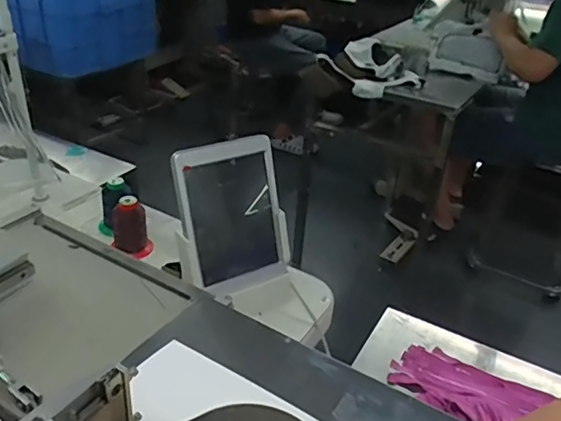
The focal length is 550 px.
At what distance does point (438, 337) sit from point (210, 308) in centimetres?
54.3

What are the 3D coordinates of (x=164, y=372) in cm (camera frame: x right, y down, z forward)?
(-11.4, 15.9, 53.7)

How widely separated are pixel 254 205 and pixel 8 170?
0.533m

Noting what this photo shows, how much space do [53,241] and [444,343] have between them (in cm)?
68.1

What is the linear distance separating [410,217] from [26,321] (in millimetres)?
2076

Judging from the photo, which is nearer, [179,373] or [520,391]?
[179,373]

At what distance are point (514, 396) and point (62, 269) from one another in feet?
2.307

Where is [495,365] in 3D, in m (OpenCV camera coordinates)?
(0.379, 0.273, 0.963)

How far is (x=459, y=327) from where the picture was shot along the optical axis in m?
2.134

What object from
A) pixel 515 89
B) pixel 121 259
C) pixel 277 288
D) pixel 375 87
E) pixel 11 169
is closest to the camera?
pixel 121 259

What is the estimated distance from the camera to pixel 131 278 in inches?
26.72

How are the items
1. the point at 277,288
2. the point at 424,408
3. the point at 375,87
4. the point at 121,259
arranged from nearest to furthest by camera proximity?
the point at 424,408 → the point at 121,259 → the point at 277,288 → the point at 375,87

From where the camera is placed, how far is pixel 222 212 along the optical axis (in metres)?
0.759

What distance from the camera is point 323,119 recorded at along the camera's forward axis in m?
2.162

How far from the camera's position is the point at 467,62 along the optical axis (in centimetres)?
235.5

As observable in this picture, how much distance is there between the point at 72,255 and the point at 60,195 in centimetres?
38.8

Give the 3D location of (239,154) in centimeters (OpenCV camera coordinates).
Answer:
(-5.5, -7.7, 74.6)

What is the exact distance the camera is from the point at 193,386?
52.8 cm

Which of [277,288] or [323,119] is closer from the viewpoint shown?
[277,288]

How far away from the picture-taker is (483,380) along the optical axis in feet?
2.946

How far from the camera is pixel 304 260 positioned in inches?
89.72

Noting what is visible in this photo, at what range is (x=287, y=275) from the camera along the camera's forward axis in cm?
83.0

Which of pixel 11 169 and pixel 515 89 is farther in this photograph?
pixel 515 89
